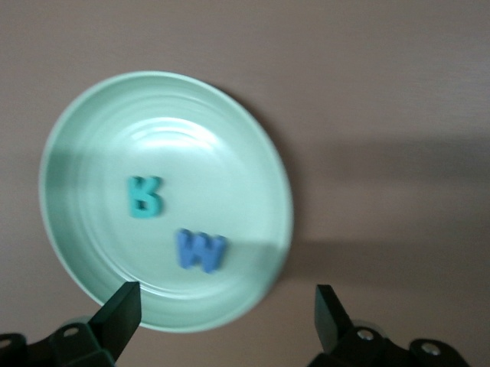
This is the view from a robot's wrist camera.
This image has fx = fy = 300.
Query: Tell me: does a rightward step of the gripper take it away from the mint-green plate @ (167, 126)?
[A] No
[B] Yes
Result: B
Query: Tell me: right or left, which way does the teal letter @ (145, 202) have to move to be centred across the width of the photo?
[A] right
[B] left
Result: A
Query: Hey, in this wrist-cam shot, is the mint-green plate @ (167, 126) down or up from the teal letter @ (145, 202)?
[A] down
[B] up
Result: B
